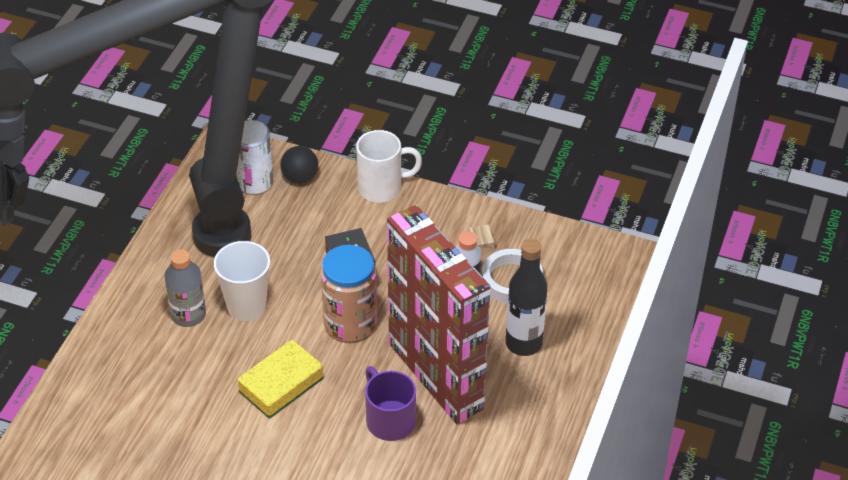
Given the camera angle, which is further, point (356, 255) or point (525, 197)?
point (525, 197)

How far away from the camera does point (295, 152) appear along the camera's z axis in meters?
2.97

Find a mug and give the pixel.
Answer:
(390, 404)

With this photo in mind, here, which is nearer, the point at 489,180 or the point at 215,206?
the point at 215,206

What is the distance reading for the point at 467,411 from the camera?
104.60 inches

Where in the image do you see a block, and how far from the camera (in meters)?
(483, 237), 2.903 meters

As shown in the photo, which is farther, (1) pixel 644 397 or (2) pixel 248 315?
(2) pixel 248 315

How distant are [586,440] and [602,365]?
26.64 inches

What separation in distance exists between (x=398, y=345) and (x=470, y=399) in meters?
0.17

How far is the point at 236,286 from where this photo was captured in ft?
8.92

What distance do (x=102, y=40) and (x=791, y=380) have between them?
6.027 ft

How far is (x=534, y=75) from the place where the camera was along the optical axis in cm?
436.5

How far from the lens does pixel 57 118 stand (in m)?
4.25

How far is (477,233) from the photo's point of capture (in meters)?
2.91

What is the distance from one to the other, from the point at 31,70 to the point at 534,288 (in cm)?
82.2

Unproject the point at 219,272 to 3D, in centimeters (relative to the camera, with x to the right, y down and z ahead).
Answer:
(-32.8, 5.2, 276.0)

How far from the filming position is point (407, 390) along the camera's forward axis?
2652 mm

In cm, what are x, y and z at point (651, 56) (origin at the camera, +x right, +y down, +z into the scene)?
(58.4, -47.1, 441.7)

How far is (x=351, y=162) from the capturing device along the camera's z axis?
304.8 centimetres
